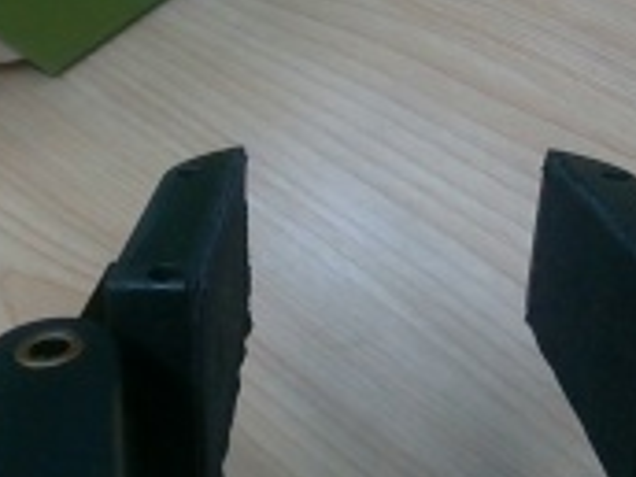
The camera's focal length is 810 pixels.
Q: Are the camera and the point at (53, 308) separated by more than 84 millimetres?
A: yes
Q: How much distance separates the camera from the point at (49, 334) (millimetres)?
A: 72 millimetres
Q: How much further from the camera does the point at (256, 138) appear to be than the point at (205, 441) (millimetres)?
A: 132 millimetres
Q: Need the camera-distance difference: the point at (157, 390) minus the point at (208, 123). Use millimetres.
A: -137 millimetres
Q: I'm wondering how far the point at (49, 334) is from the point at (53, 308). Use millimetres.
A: 119 millimetres
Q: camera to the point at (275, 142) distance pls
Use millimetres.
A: 209 millimetres
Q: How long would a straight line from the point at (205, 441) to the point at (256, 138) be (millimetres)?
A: 140 millimetres
